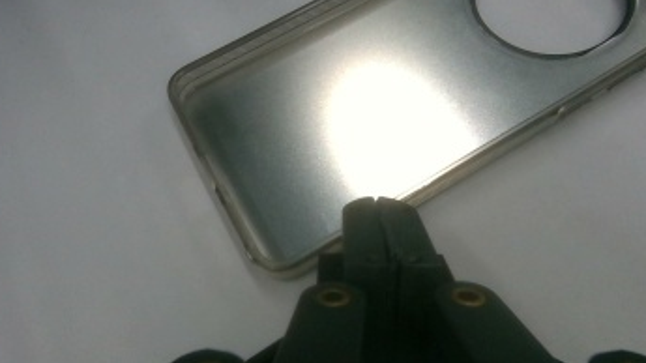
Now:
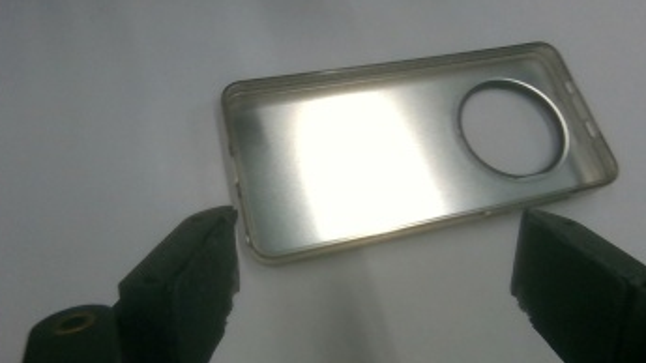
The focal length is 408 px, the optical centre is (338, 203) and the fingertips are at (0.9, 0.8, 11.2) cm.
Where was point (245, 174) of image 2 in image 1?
[225, 174]
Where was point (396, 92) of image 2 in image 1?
[385, 11]
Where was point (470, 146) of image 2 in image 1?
[503, 39]
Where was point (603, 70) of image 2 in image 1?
out of view
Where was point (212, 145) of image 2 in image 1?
[179, 155]
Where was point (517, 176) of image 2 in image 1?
[583, 52]
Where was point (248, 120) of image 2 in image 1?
[212, 110]
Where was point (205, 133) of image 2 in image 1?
[165, 142]
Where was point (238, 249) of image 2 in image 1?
[246, 272]
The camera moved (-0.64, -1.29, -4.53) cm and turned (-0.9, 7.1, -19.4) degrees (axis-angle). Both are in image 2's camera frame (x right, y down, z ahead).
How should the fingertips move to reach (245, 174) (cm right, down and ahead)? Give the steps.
Match in image 1: (225, 174)
Lens distortion: small
With the camera's turn undone = (225, 174) rotated by (0.9, -7.1, 19.4) degrees = (187, 120)
Disparity in x = 187 − 245 = -58 px
Pixels from centre = 187 − 338 = -151 px
Depth = (focal length × move right − pixels from centre × move ahead) ÷ disparity = (408 × (-0.64) − (-151) × (-4.53)) ÷ (-58) = (-261.12 − 684.03) ÷ (-58) = -945.15 ÷ (-58) = 16.3 cm
Right of the camera = (x − centre x) × depth ÷ focal length = (245 − 338) × 16.3 ÷ 408 = -3.7 cm
Down from the camera = (y − centre y) × depth ÷ focal length = (174 − 203) × 16.3 ÷ 408 = -1.2 cm
Offset = (right, down, depth) − fingertips = (-3.7, -1.2, 16.3) − (0.9, 0.8, 11.2) = (-4.6, -2.0, 5.1) cm
Would closing now pinch that exact spot? no
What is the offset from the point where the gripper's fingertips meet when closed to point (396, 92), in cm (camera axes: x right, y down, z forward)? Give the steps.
Match in image 1: (385, 11)
Lens distortion: small
With the camera's turn undone = (385, 11) rotated by (0.9, -7.1, 19.4) degrees = (397, 24)
Disparity in y = 24 − 92 = -68 px
Pixels from centre = 24 − 203 = -179 px
Depth = (focal length × move down − pixels from centre × move ahead) ÷ disparity = (408 × (-1.29) − (-179) × (-4.53)) ÷ (-68) = (-526.32 − 810.87) ÷ (-68) = -1337.19 ÷ (-68) = 19.7 cm
Right of the camera = (x − centre x) × depth ÷ focal length = (396 − 338) × 19.7 ÷ 408 = 2.8 cm
Down from the camera = (y − centre y) × depth ÷ focal length = (92 − 203) × 19.7 ÷ 408 = -5.4 cm
Offset = (right, down, depth) − fingertips = (2.8, -5.4, 19.7) − (0.9, 0.8, 11.2) = (1.9, -6.2, 8.5) cm
Would closing now pinch that exact spot? no
